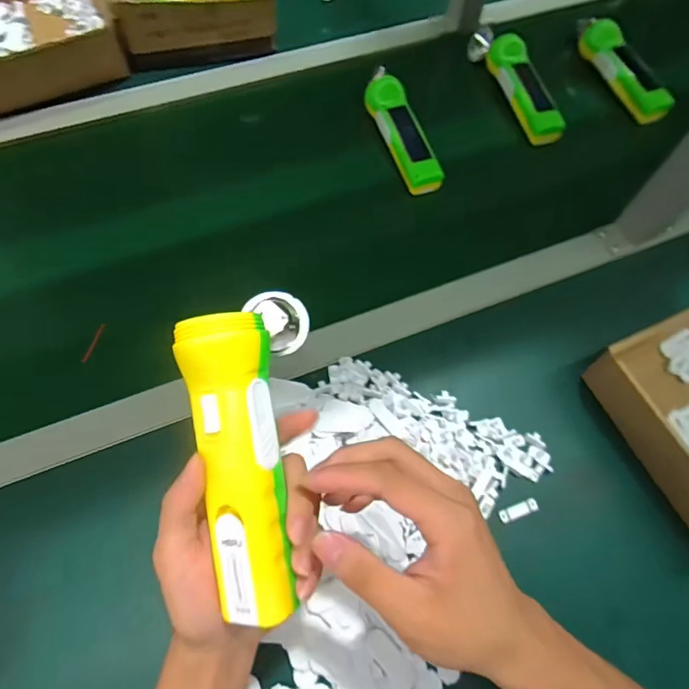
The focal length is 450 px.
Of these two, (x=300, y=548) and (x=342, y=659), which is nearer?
(x=300, y=548)

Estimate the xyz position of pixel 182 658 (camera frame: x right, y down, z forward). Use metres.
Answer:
(-0.092, 0.178, 0.257)

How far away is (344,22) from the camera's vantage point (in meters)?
0.728

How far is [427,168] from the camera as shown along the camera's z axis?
555mm

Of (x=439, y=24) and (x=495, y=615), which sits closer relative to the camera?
(x=495, y=615)

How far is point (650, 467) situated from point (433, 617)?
12.64 inches

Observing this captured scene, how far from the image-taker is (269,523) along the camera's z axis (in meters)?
0.238

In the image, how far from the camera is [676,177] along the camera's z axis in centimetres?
46.8

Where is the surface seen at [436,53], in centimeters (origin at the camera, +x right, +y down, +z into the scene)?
(15.4, -48.5, 76.1)

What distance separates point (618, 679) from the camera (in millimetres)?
267

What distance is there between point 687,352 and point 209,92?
2.342 feet

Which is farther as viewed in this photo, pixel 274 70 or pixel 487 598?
pixel 274 70

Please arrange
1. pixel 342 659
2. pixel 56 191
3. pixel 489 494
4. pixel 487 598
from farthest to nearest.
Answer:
pixel 56 191, pixel 489 494, pixel 342 659, pixel 487 598

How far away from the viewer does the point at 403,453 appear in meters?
0.256

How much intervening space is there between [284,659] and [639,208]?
0.574 metres

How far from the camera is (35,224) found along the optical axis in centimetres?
64.7

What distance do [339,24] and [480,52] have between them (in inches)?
9.02

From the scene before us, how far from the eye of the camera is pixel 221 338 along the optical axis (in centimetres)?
24.1

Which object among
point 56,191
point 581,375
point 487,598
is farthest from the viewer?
point 56,191

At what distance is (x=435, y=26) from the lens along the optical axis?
0.703m

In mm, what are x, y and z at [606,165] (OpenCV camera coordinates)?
(374, -255, 647)

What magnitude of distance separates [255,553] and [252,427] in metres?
0.065
